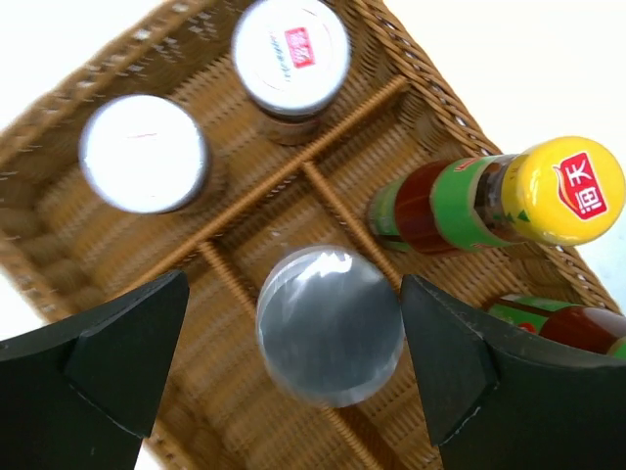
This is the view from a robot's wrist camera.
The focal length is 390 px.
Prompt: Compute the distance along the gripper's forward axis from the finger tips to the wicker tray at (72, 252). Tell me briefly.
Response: 9.1 centimetres.

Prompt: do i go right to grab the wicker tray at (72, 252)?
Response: no

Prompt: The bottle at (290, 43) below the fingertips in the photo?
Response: No.

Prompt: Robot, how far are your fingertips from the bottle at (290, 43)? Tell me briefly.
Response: 13.1 centimetres.

